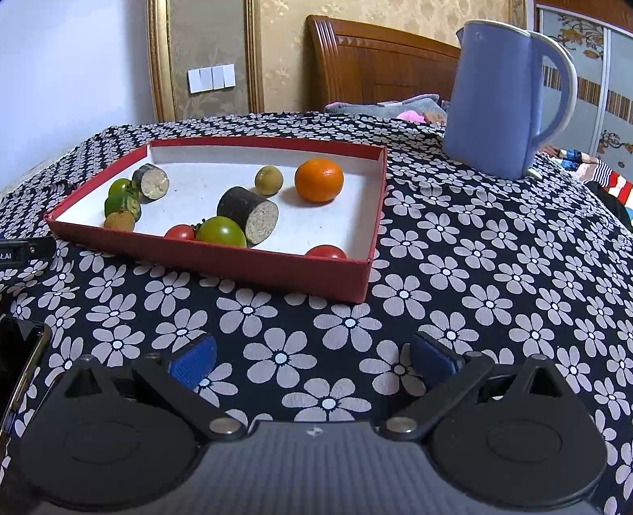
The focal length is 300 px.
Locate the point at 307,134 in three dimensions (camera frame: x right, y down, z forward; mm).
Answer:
(-14, -200, 463)

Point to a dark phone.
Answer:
(17,363)

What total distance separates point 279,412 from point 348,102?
1251 mm

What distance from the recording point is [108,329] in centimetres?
14.6

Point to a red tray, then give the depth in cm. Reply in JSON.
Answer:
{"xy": [220, 261], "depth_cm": 17.4}

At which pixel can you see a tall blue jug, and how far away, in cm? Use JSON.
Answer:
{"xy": [506, 98], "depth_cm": 30.4}

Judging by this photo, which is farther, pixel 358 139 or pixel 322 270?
pixel 358 139

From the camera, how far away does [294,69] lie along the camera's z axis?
1066mm

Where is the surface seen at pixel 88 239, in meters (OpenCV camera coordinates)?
(-0.193, -0.016, 0.201)

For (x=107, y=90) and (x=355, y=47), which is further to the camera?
(x=355, y=47)

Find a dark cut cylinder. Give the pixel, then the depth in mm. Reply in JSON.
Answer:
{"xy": [247, 214], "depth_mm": 197}

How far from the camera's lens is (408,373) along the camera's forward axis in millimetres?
132

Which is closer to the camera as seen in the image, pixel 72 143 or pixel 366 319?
pixel 366 319

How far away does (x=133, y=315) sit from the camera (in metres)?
0.16

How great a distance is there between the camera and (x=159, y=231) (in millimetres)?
234

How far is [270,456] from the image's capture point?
4.7 cm

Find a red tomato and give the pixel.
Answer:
(325, 251)

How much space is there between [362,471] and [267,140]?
0.33 metres

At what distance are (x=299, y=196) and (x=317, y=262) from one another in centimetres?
13.1

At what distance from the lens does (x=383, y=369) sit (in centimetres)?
13.5

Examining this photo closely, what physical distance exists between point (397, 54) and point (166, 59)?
103.4 cm

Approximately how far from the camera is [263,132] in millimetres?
477

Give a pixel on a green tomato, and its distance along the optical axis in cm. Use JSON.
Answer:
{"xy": [221, 231], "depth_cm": 18.2}
